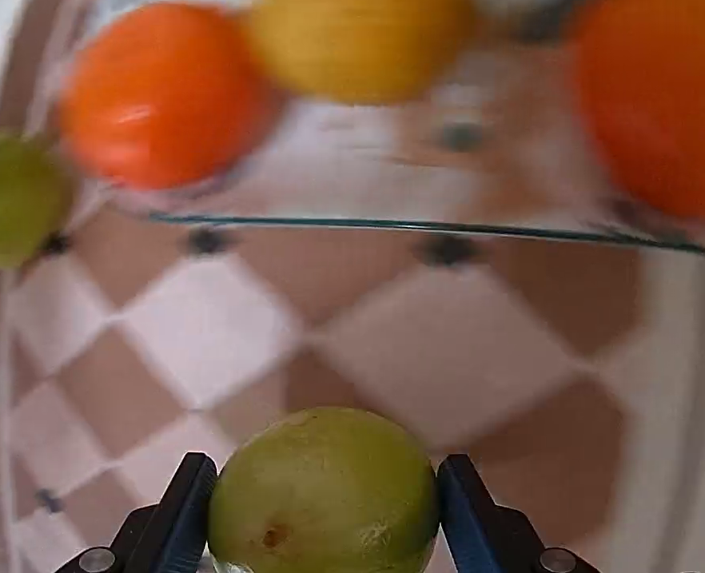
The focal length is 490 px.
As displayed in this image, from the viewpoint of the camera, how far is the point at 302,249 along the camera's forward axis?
0.508ft

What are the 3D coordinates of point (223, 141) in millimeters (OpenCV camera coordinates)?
(-34, -39, 124)

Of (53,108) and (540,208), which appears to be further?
(53,108)

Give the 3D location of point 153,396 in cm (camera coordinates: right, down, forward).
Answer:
(-7.3, 3.9, 16.7)

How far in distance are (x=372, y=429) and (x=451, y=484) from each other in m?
0.021

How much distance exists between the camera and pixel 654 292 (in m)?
0.124

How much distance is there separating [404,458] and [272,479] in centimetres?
2.8

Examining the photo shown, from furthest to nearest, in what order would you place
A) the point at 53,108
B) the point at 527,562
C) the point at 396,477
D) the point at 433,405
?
the point at 53,108 > the point at 433,405 > the point at 396,477 > the point at 527,562

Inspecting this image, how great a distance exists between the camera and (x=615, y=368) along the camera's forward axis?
12.5 centimetres

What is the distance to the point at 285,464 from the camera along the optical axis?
0.090 meters

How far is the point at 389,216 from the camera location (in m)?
0.124

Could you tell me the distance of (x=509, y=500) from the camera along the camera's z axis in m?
0.130

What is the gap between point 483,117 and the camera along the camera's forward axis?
0.441 feet

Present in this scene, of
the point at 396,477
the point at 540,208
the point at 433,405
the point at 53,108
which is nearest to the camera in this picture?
the point at 396,477

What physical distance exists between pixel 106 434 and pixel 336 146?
0.138 m

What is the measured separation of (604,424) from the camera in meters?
0.124

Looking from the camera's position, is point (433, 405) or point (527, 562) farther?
point (433, 405)

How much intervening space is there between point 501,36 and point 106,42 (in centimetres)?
11.6

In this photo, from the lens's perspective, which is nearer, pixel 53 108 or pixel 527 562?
pixel 527 562

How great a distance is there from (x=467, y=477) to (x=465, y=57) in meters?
0.118

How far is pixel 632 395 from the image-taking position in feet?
0.403

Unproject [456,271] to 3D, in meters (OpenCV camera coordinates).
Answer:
(0.030, -0.005, 0.141)

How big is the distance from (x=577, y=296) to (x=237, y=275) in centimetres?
10.6
